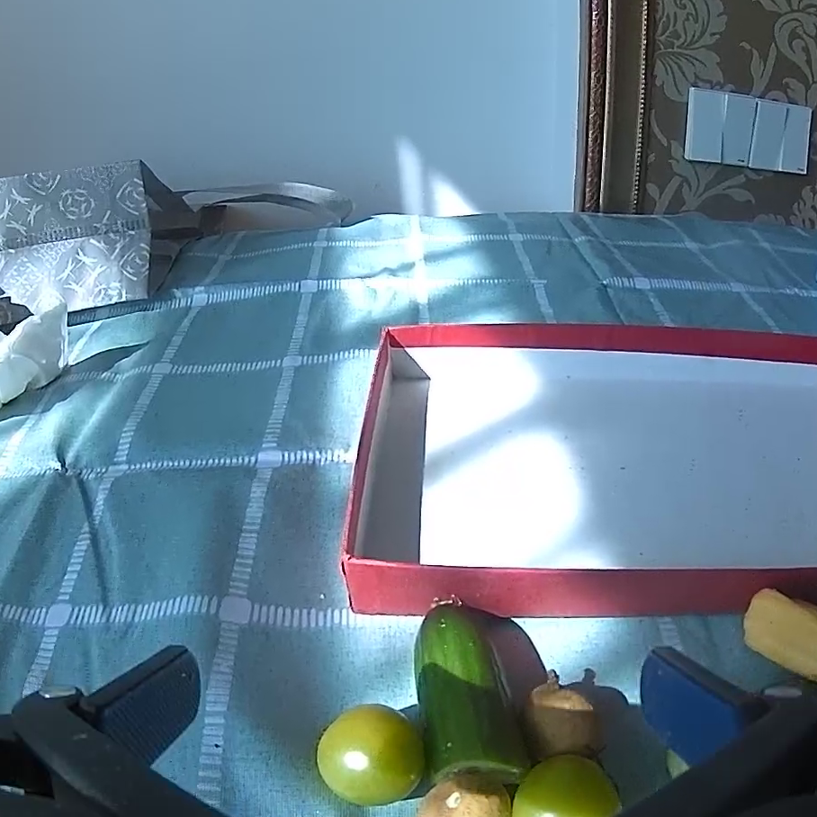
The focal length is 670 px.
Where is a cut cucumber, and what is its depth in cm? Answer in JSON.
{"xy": [467, 698], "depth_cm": 20.8}
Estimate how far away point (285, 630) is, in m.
0.27
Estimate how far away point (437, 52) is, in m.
0.65
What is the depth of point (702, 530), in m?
0.30
